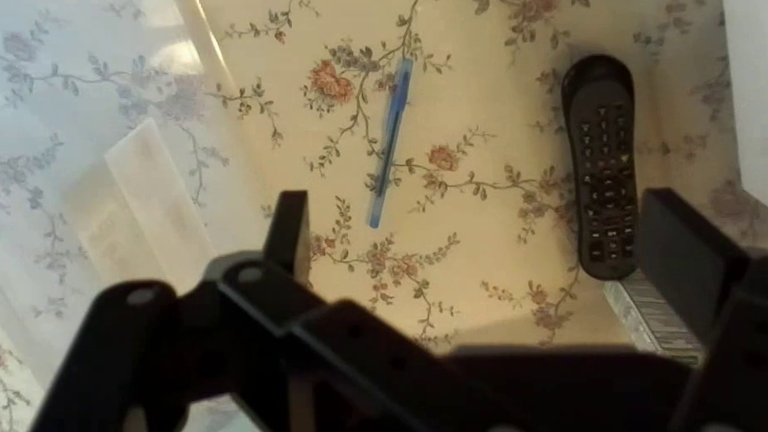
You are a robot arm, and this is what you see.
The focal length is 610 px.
### If an object at the centre and the black remote were listed from left to right, would the black remote be listed before or after the centre object?
after

### Should the operator aim the camera further right or left to frame the black remote in the middle?
right

